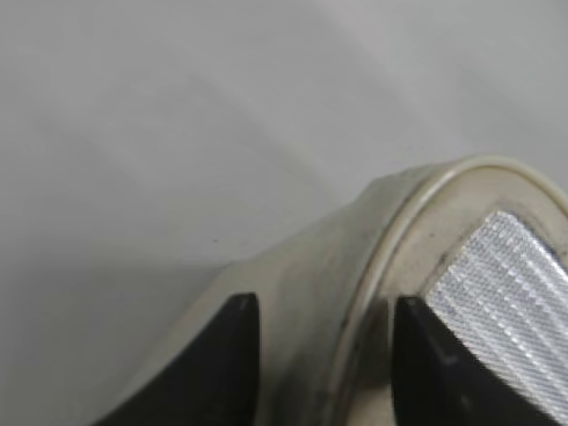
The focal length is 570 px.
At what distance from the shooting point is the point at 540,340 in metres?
0.176

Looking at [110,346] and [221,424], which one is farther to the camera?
[110,346]

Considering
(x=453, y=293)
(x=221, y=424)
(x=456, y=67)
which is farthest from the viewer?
(x=456, y=67)

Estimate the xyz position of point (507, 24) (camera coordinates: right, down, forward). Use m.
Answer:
(0.094, -0.079, 0.232)

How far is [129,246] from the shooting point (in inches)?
7.00

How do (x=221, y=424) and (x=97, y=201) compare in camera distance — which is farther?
(x=97, y=201)

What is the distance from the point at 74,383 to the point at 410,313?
0.107 meters

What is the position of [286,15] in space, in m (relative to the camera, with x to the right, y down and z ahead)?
(0.001, -0.071, 0.203)

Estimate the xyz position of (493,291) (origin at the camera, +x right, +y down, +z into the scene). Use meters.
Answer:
(0.062, 0.023, 0.167)

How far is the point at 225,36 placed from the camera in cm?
19.5

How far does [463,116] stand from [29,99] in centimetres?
15.1

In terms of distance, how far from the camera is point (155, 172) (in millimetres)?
183

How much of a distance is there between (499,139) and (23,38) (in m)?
0.171

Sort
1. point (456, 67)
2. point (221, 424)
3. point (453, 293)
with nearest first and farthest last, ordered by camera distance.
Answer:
point (221, 424)
point (453, 293)
point (456, 67)

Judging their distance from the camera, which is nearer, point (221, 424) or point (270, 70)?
point (221, 424)

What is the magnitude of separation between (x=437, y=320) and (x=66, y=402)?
11.3cm

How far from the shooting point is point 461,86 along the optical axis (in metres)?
0.219

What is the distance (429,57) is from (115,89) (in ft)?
0.383

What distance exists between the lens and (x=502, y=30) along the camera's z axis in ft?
0.756

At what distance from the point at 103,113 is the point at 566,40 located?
19.5 cm

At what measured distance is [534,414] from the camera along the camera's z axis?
76 millimetres

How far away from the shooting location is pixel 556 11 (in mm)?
243

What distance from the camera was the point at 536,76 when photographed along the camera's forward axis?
0.232 m
